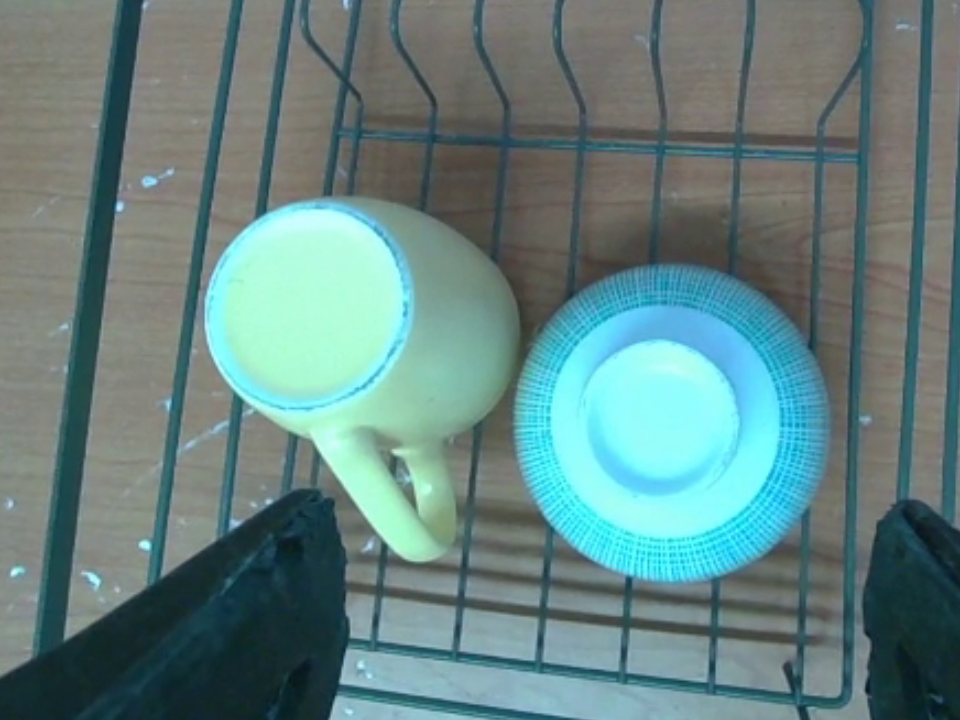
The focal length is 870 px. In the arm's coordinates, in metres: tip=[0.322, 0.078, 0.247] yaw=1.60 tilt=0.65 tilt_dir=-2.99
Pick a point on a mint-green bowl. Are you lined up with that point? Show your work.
Mint-green bowl: pixel (668, 419)
Spot straight below the gripper: (665, 429)
Error right in the image: about 0.001 m
Error up in the image: about 0.003 m
Image right, in the arm's axes = (cos(yaw), sin(yaw)) = (cos(1.60), sin(1.60)) = (-0.029, 1.000)
Image up, in the arm's axes = (-sin(yaw), cos(yaw)) = (-1.000, -0.029)
Move = error right * image right + error up * image up = 0.001 * (-0.029, 1.000) + 0.003 * (-1.000, -0.029) = (-0.003, 0.001) m
Target = tip + move = (0.322, 0.078) + (-0.003, 0.001) = (0.319, 0.079) m
Length of the move = sqrt((-0.003)^2 + 0.001^2) = 0.003 m
Lined up (within 0.02 m)? 0.003 < 0.02, so yes
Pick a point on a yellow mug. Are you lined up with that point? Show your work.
Yellow mug: pixel (357, 315)
Spot straight below the gripper: (665, 429)
Error right in the image: about -0.077 m
Error up in the image: about 0.032 m
Image right, in the arm's axes = (cos(yaw), sin(yaw)) = (cos(1.60), sin(1.60)) = (-0.029, 1.000)
Image up, in the arm's axes = (-sin(yaw), cos(yaw)) = (-1.000, -0.029)
Move = error right * image right + error up * image up = -0.077 * (-0.029, 1.000) + 0.032 * (-1.000, -0.029) = (-0.030, -0.078) m
Target = tip + move = (0.322, 0.078) + (-0.030, -0.078) = (0.292, 0.000) m
Length of the move = sqrt((-0.030)^2 + (-0.078)^2) = 0.084 m
Lined up (within 0.02 m)? 0.084 >= 0.02, so no
